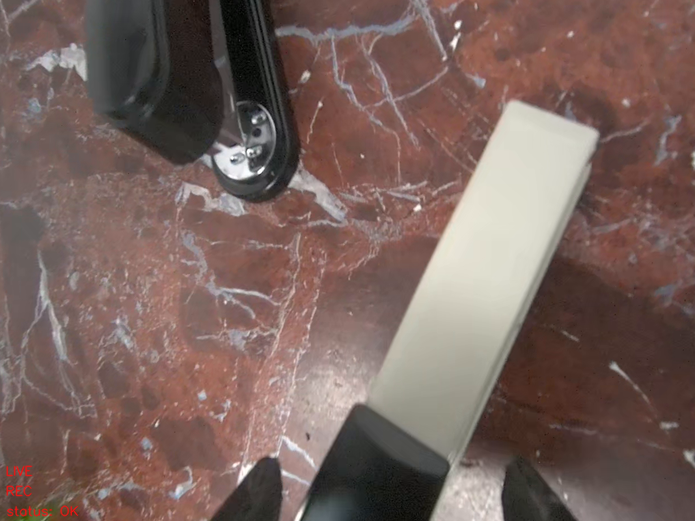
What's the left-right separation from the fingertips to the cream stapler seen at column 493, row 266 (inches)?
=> 1.1 to the right
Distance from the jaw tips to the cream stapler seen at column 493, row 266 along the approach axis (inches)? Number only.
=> 0.8
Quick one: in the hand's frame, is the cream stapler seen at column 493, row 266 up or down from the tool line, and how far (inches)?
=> 1.7 up
